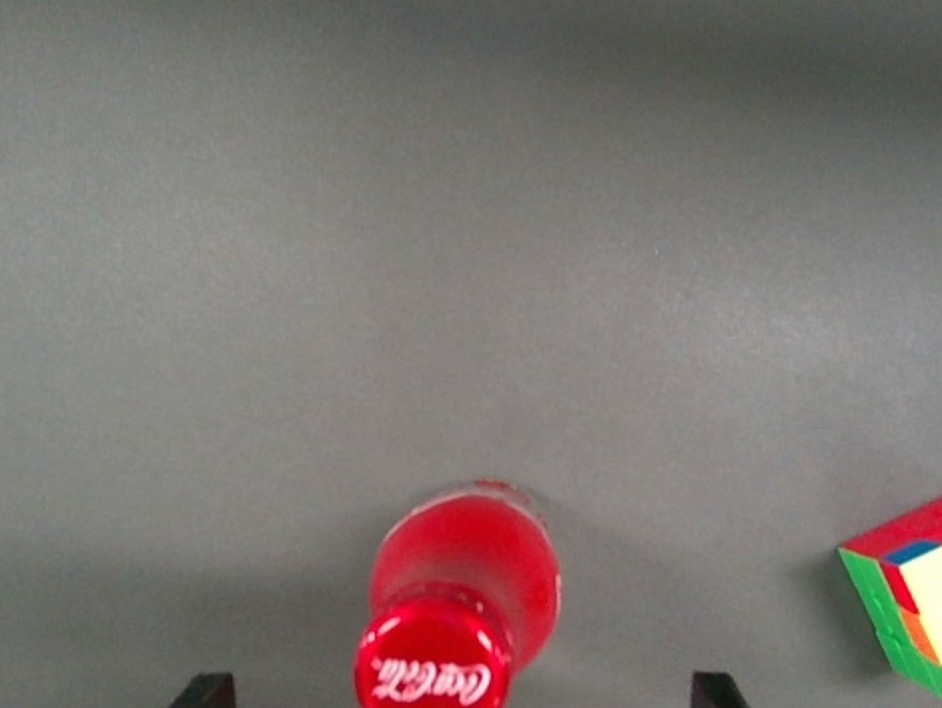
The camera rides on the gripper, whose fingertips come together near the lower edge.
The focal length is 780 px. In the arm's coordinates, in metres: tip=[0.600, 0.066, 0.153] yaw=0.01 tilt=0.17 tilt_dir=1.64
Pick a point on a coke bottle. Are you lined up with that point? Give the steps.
Coke bottle: at (447, 630)
Going straight down, the gripper lands at: (455, 687)
Error right in the picture ≈ 0.000 m
Error up in the picture ≈ 0.014 m
Picture right, in the arm's axes = (cos(yaw), sin(yaw)) = (cos(0.01), sin(0.01)) = (1.000, 0.010)
Picture up, in the arm's axes = (-sin(yaw), cos(yaw)) = (-0.010, 1.000)
Move = error right * picture right + error up * picture up = 0.000 * (1.000, 0.010) + 0.014 * (-0.010, 1.000) = (0.000, 0.014) m
Goal = tip + move = (0.600, 0.066) + (0.000, 0.014) = (0.600, 0.080) m
Length of the move = sqrt(0.000^2 + 0.014^2) = 0.014 m
Lined up (within 0.02 m)? 0.014 < 0.02, so yes
